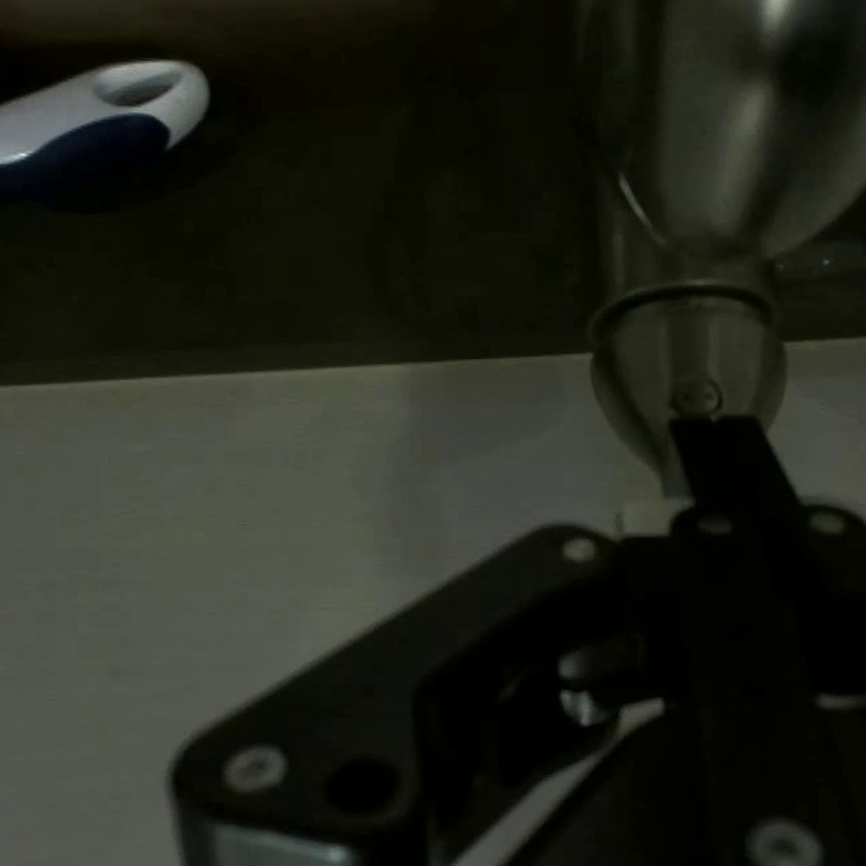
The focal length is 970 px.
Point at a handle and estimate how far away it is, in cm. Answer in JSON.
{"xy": [70, 137], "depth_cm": 31.0}
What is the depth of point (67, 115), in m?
0.311
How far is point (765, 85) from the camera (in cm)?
9.5
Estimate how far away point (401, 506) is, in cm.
34.9
